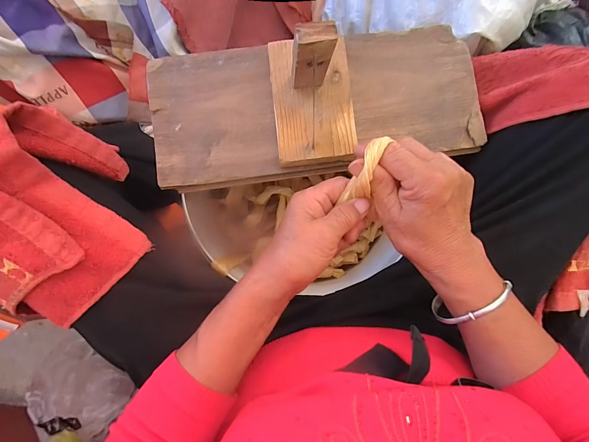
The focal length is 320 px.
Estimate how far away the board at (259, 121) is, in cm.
31.9
